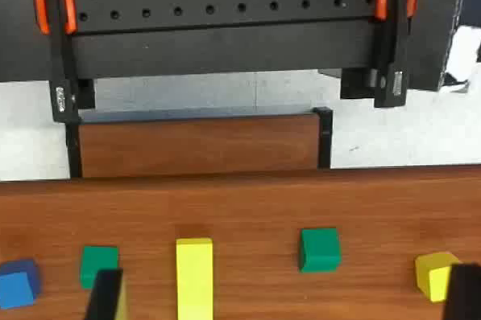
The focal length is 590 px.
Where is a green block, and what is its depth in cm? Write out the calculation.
Pixel: (318, 239)
Endpoints: (319, 228), (319, 272)
Size in pixels = 272 - 228 = 44 px
True size ≈ 3.6 cm
Depth = focal length × true size / size in pixels = 590 × 3.6 / 44 = 48.3 cm
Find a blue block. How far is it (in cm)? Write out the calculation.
Pixel: (17, 279)
Endpoints: (12, 261), (20, 306)
Size in pixels = √((20 - 12)² + (306 - 261)²) = 46 px
True size ≈ 3.7 cm
Depth = focal length × true size / size in pixels = 590 × 3.7 / 46 = 47.5 cm
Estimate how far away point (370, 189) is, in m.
0.483
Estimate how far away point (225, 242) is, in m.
0.499
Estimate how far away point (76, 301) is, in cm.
51.7
